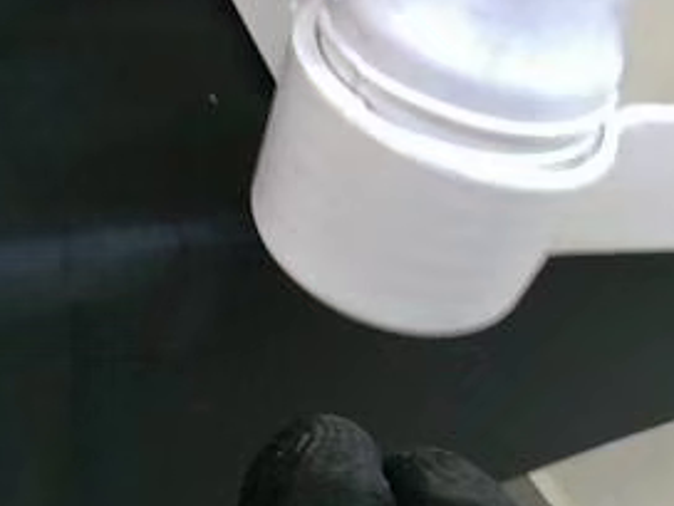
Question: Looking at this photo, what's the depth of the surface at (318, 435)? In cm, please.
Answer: about 8.8 cm

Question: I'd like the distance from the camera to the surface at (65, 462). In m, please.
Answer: about 0.211 m

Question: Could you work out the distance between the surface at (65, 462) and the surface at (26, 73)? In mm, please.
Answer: about 82 mm

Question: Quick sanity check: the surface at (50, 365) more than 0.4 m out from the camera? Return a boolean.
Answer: false

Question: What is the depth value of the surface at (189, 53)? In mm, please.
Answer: about 228 mm

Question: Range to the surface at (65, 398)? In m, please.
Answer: about 0.197 m

